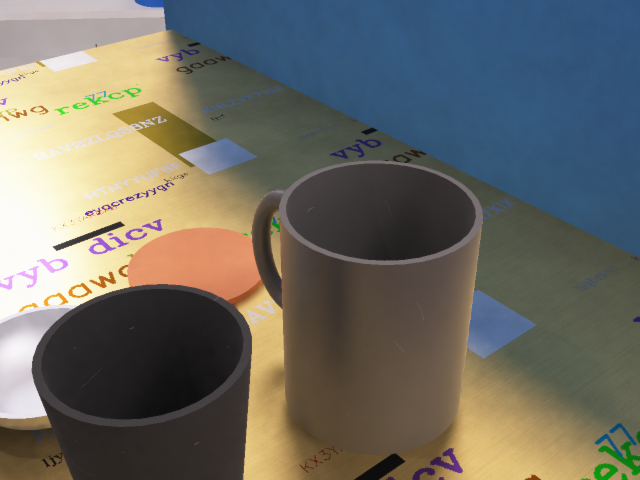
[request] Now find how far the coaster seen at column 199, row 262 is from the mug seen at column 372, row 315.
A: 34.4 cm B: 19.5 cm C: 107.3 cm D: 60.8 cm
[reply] B
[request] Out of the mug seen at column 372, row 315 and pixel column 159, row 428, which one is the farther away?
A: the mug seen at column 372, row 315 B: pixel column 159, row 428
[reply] A
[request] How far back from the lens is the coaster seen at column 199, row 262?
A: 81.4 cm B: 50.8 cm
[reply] B
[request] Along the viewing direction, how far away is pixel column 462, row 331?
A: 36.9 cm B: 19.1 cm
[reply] A
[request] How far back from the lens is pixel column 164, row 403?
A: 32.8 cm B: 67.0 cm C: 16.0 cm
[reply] A
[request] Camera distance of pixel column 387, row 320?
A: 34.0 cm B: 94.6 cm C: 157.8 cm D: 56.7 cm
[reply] A
